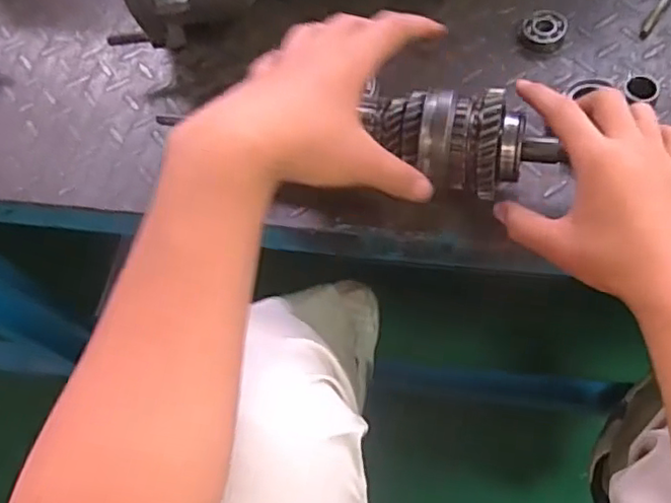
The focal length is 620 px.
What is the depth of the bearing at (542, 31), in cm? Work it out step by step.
Edge pixels: (518, 31), (567, 31)
Actual span: about 4.4 cm
Apparent span = 567 - 518 = 49 px
Distance from the camera = focal length * actual span / apparent span = 620 * 4.4 / 49 = 55.7 cm
